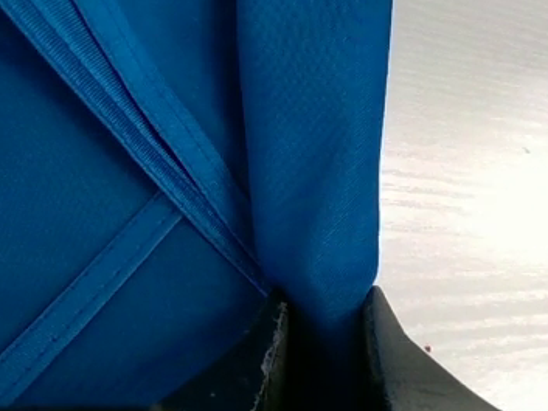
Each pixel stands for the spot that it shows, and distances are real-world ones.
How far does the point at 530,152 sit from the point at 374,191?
0.219ft

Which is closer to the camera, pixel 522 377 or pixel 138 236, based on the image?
pixel 138 236

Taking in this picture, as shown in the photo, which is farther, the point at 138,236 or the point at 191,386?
the point at 138,236

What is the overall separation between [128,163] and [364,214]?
0.056 metres

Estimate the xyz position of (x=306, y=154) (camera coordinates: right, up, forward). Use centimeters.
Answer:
(0.8, 1.2, 14.5)

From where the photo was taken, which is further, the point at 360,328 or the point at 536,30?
the point at 536,30

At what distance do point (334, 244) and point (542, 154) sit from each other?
0.298 ft

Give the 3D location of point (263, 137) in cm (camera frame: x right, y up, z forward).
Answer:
(-0.2, 1.6, 14.5)

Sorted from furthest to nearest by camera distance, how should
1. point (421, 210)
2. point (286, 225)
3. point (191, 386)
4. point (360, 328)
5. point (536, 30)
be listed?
point (536, 30), point (421, 210), point (286, 225), point (360, 328), point (191, 386)

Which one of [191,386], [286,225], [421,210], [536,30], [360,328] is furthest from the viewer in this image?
[536,30]

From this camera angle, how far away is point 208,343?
0.144m

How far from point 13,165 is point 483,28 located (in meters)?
0.138

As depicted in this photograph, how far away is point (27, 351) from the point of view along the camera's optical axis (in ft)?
0.433

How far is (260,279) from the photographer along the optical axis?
150 mm

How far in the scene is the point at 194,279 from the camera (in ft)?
0.475

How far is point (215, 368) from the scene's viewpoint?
9.8 cm

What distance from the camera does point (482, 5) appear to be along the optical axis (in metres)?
0.185

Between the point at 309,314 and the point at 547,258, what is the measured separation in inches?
3.67

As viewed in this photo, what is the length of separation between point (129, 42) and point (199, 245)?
0.163 ft

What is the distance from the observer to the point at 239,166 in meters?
0.152

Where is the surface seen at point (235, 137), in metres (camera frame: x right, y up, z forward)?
(-0.009, 0.017, 0.152)

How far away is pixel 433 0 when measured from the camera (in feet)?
0.588

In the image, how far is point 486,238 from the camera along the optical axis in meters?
0.178
